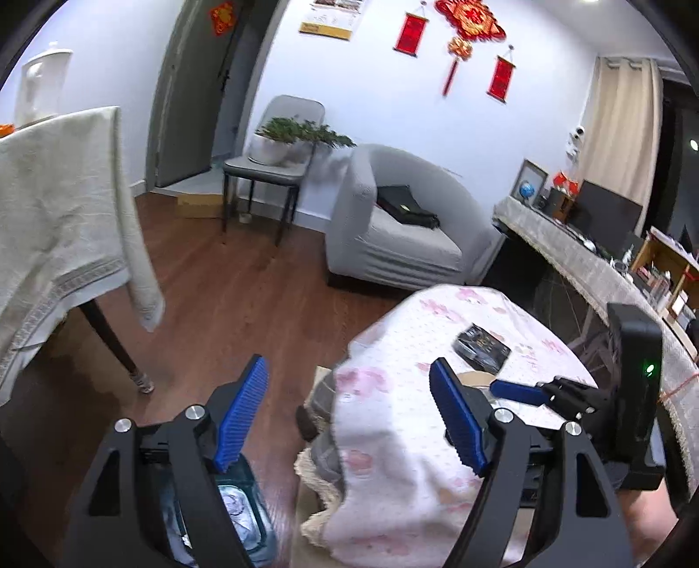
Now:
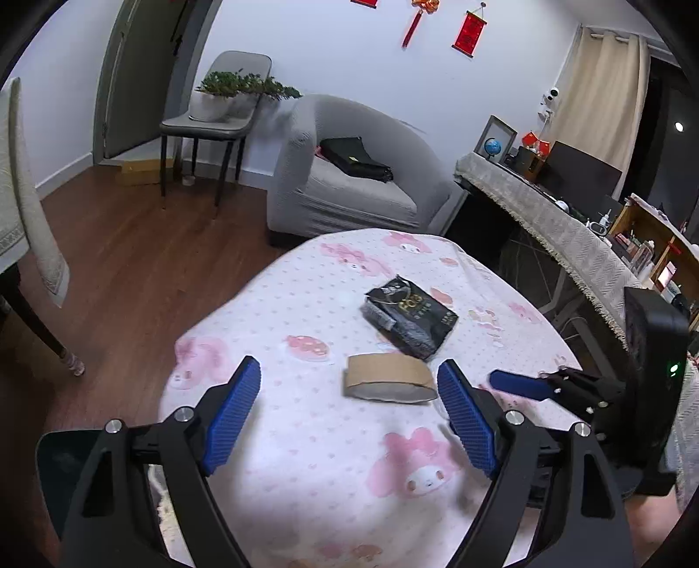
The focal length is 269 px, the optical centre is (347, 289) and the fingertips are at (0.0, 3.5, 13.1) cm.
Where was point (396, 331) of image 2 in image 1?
[476, 360]
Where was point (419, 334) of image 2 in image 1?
[490, 361]
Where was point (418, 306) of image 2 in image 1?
[488, 344]
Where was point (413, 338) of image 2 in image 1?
[487, 364]
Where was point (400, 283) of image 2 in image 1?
[476, 329]
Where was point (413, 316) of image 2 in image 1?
[486, 350]
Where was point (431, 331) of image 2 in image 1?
[496, 359]
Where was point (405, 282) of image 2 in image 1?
[478, 328]
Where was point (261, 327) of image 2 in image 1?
[401, 358]
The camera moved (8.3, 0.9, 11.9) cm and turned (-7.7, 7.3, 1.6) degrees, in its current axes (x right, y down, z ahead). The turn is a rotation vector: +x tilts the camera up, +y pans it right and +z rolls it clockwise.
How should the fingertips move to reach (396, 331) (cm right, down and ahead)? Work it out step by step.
In image 1: (476, 360)
Lens distortion: too large to triangulate
Depth by eye ≈ 20.3 cm
Right of the camera = (x − centre x) × depth ÷ focal length = (396 − 347) × 20.3 ÷ 269 = 3.7 cm
Down from the camera = (y − centre y) × depth ÷ focal length = (331 − 289) × 20.3 ÷ 269 = 3.2 cm
Offset = (right, down, depth) − fingertips = (3.7, 3.2, 20.3) − (0.0, 3.5, 13.1) = (3.7, -0.3, 7.2) cm
Between the fingers? no
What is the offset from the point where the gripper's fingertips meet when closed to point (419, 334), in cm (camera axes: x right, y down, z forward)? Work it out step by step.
In image 1: (490, 361)
Lens distortion: too large to triangulate
Depth by eye ≈ 19.7 cm
Right of the camera ≈ 5.5 cm
Down from the camera ≈ 3.4 cm
Offset = (right, down, depth) − fingertips = (5.5, 3.4, 19.7) − (0.0, 3.5, 13.1) = (5.5, -0.1, 6.6) cm
Between the fingers? no
